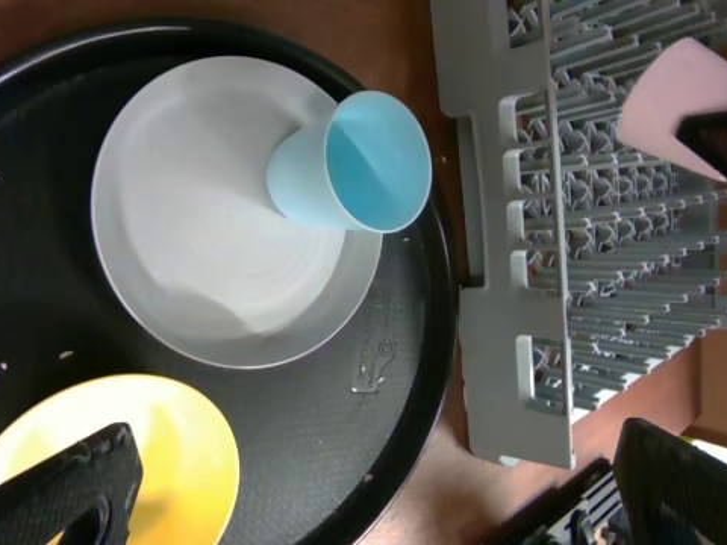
How much extra distance from the camera does the spot at pixel (x=515, y=320) have compared with the spot at pixel (x=88, y=491)?

Roughly 32.2 centimetres.

What's the spatial distance between the spot at pixel (x=515, y=320) and the spot at pixel (x=11, y=143)?

Roughly 35.3 centimetres.

Camera-wise, the spot at pixel (x=114, y=406) or the spot at pixel (x=523, y=311), which is closer?

The spot at pixel (x=114, y=406).

For this image, determine the depth of the spot at pixel (x=594, y=194).

Roughly 56.9 centimetres.

